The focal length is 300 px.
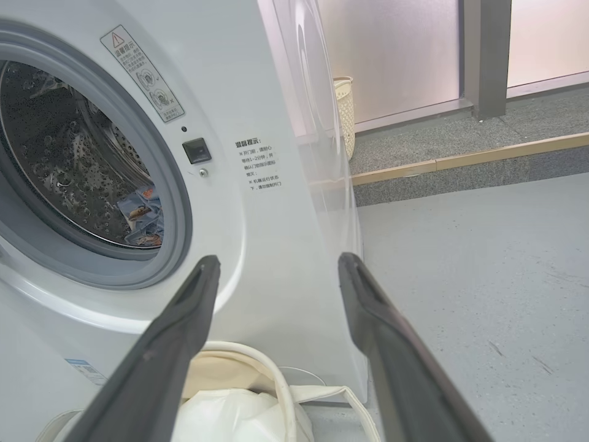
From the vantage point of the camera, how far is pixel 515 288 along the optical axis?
639 millimetres

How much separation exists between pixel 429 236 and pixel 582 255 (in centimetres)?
30.9

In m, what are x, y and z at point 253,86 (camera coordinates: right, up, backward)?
(-0.032, 0.102, -0.230)

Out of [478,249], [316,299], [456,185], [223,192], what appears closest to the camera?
[223,192]

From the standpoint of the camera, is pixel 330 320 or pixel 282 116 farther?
pixel 330 320

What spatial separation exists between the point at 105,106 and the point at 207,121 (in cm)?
9.5

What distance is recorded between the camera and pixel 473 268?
0.70 m

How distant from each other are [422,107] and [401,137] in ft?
0.53

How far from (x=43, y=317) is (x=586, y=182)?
50.71 inches

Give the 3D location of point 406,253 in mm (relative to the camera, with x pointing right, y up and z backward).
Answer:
(284, -85, -793)

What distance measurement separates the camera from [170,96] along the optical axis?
10.19 inches

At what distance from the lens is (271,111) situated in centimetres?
23.9

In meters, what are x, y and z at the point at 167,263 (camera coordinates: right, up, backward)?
(-0.167, -0.056, -0.389)

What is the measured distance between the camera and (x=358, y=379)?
17.58 inches

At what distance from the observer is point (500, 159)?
0.87 m

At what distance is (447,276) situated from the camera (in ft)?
2.31

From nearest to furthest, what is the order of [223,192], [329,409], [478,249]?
[223,192] < [329,409] < [478,249]

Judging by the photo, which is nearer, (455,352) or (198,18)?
(198,18)

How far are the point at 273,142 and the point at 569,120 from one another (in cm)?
103.1

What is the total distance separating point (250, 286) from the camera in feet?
1.19

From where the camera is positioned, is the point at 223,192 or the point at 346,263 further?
the point at 223,192

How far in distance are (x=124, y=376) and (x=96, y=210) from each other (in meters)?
0.59

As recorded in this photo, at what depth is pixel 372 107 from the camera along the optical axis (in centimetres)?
114.1
